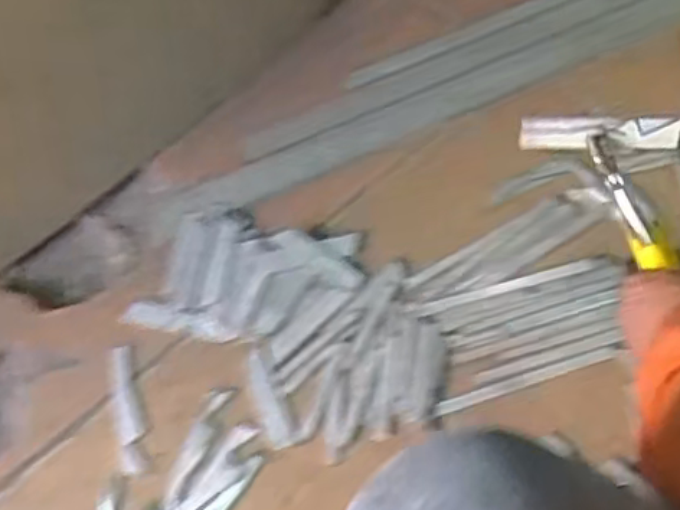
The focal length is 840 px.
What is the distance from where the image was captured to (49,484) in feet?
2.487

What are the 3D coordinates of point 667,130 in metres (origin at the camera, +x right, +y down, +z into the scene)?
(0.255, -0.097, 0.642)

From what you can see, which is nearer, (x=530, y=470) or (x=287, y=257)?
(x=530, y=470)

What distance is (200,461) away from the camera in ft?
2.475

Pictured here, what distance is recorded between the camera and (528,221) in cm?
87.3

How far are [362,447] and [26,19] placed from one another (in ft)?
1.858

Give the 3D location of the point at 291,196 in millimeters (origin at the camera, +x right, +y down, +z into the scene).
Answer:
(-51, -62, 901)

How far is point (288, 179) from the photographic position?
91.3 cm

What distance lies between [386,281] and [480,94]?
0.871 feet

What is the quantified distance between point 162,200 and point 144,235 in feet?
0.140

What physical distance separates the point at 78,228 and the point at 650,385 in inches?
25.10

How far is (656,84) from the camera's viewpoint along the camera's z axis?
36.94 inches

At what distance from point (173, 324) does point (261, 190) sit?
0.174 metres

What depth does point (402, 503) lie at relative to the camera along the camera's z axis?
0.932 ft

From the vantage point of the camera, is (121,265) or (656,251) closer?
(656,251)

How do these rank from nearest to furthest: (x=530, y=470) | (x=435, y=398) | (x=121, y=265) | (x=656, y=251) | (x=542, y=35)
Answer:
(x=530, y=470) → (x=656, y=251) → (x=435, y=398) → (x=121, y=265) → (x=542, y=35)

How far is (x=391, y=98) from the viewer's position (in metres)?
0.962

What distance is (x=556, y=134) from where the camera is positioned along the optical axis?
2.286 feet

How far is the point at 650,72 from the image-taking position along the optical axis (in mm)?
941

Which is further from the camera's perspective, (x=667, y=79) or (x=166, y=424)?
(x=667, y=79)

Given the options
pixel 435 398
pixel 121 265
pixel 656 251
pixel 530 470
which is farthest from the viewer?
pixel 121 265

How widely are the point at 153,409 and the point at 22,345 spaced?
151 mm

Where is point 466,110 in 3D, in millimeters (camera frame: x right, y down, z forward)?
(144, -165, 951)
